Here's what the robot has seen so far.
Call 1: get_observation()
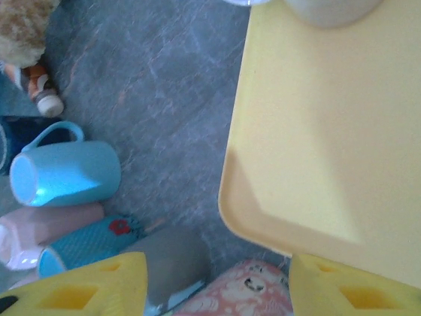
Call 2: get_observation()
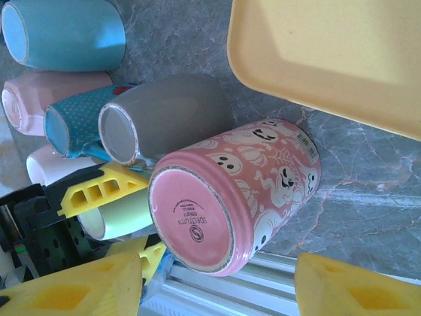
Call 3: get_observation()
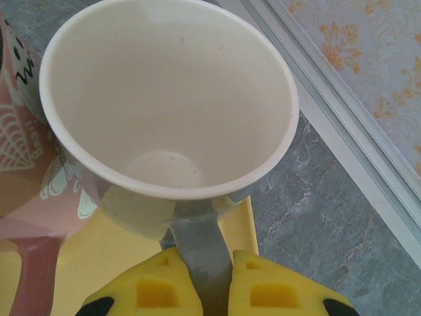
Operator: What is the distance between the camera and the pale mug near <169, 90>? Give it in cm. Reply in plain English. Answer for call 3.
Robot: Depth: 13.5cm.
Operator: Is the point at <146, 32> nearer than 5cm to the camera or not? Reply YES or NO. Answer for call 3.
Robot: NO.
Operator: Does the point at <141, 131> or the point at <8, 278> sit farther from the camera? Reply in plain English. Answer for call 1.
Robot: The point at <8, 278>, I'd say.
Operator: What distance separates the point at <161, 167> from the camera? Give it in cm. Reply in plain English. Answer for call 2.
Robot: 18.8cm.
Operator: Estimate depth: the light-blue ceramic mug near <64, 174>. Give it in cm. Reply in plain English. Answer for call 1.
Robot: 33.6cm from the camera.
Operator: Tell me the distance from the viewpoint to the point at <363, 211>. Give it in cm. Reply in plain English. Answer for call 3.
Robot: The camera is 19.5cm from the point at <363, 211>.
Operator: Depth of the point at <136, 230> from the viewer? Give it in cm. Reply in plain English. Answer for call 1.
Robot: Close to 36.8cm.
